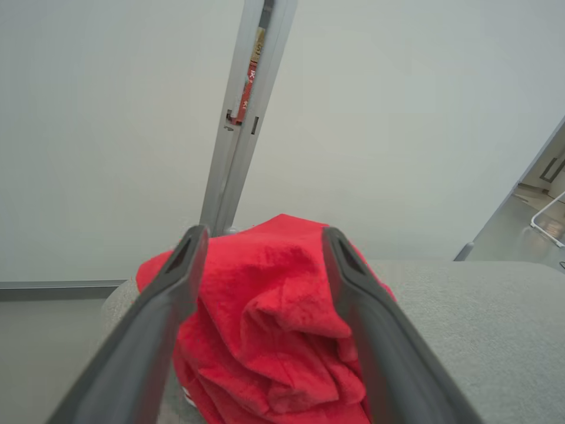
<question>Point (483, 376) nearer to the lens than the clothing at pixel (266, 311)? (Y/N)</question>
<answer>N.</answer>
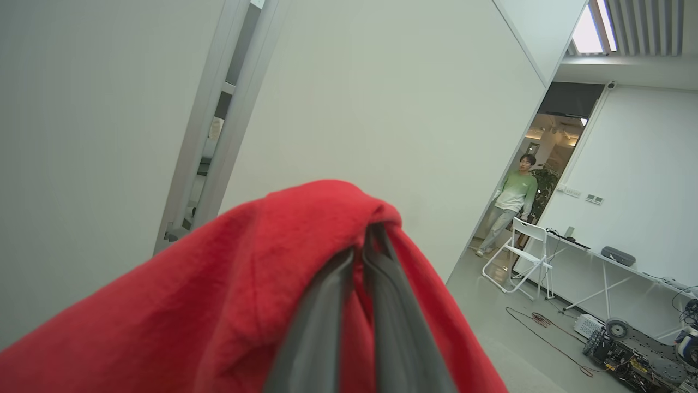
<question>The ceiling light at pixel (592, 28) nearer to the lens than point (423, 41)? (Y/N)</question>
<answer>N.</answer>
